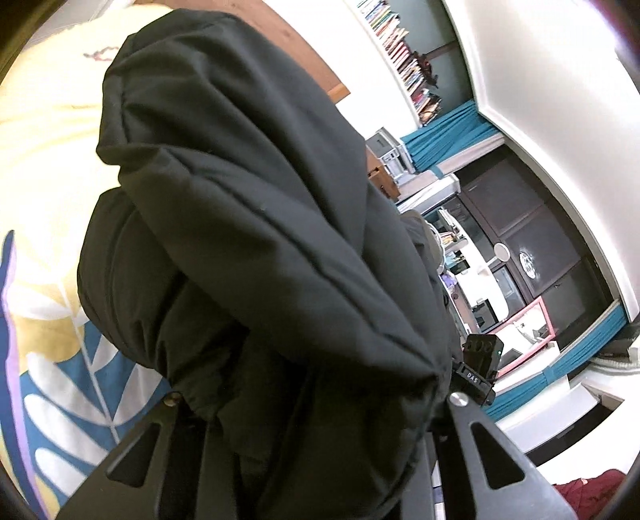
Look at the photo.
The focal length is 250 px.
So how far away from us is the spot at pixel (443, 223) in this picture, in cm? It's about 205.1cm away.
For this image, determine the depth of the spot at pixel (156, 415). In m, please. Estimated at 0.057m.
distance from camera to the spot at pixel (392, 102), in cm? Estimated at 163.4cm.
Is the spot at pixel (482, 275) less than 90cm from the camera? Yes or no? no
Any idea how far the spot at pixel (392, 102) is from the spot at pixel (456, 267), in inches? I'd say 59.4in.
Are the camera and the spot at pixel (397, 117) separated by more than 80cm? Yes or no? yes
